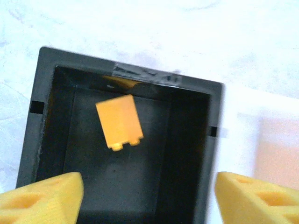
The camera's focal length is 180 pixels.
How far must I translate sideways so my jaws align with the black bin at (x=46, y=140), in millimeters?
My estimate is 62 mm left.
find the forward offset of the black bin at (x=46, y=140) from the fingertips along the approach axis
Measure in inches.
1 in from the fingertips.
